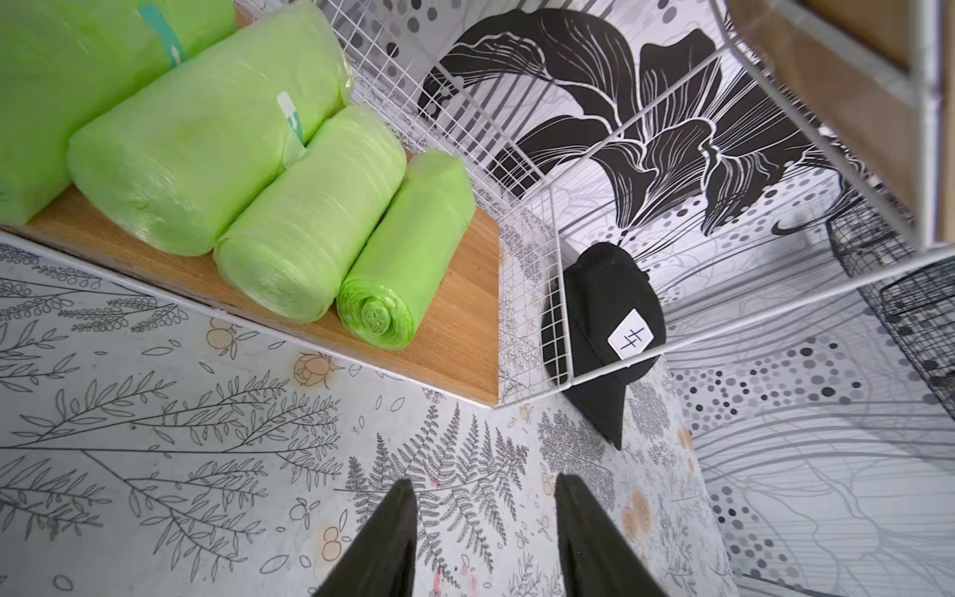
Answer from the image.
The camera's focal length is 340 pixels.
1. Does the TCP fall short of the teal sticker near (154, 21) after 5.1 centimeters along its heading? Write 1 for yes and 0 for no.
1
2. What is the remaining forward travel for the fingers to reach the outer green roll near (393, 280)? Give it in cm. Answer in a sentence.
The forward offset of the outer green roll near (393, 280) from the gripper's fingertips along the approach axis is 9.9 centimeters.
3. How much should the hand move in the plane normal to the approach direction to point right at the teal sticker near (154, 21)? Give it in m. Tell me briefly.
You'd move 0.137 meters left and 0.122 meters up.
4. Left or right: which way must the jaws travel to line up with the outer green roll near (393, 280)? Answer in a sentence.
To grasp the outer green roll near (393, 280), the jaws have to slide left.
